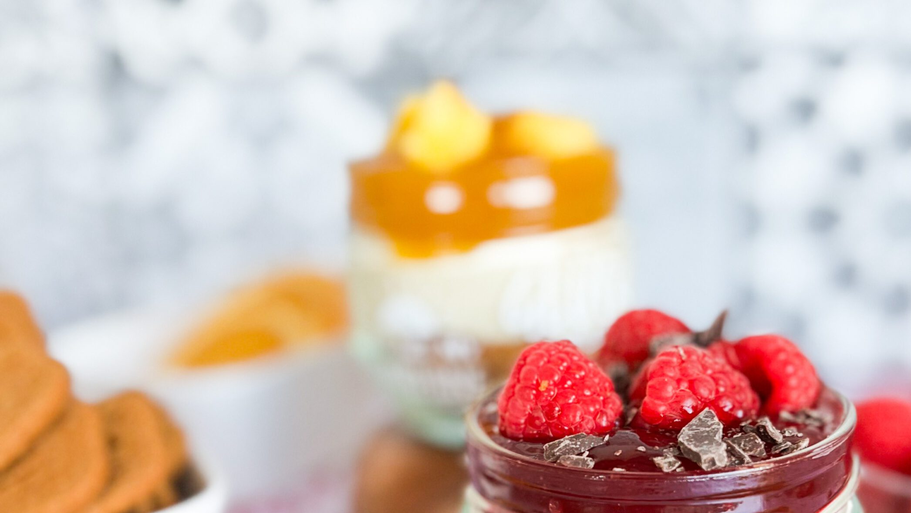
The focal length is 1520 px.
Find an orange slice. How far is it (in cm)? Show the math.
Pixel: (267, 321)
Opposite edges: (170, 356), (342, 291)
Size in pixels = √((342 − 170)² + (356 − 291)²) = 184 px
Physical size ≈ 5.8 cm
Distance from the camera = focal length × physical size ÷ size in pixels = 1520 × 5.8 ÷ 184 = 47.9 cm
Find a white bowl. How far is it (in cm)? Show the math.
Pixel: (231, 399)
Opposite edges: (50, 336), (362, 439)
Size in pixels = √((362 − 50)² + (439 − 336)²) = 329 px
Physical size ≈ 9.9 cm
Distance from the camera = focal length × physical size ÷ size in pixels = 1520 × 9.9 ÷ 329 = 45.7 cm
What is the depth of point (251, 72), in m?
0.498
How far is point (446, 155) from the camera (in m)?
0.384
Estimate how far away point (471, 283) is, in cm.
38.0
